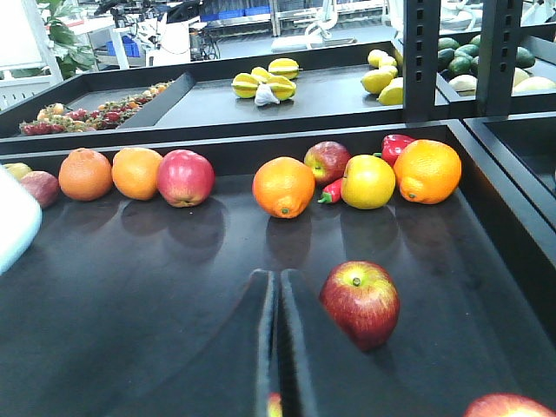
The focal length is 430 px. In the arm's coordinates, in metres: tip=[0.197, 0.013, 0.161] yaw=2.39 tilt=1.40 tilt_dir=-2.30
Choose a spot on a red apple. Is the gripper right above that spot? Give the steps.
Red apple: pixel (360, 297)
Where the gripper would land: below the picture
Error right in the picture ≈ 0.056 m
Error up in the picture ≈ 0.200 m
Picture right, in the arm's axes = (cos(yaw), sin(yaw)) = (cos(2.39), sin(2.39)) = (-0.731, 0.683)
Picture up, in the arm's axes = (-sin(yaw), cos(yaw)) = (-0.683, -0.731)
Move = error right * picture right + error up * picture up = 0.056 * (-0.731, 0.683) + 0.200 * (-0.683, -0.731) = (-0.178, -0.108) m
Target = tip + move = (0.197, 0.013) + (-0.178, -0.108) = (0.019, -0.095) m
Distance to move = sqrt((-0.178)^2 + (-0.108)^2) = 0.208 m
Lined up (within 0.02 m)? 0.208 >= 0.02, so no
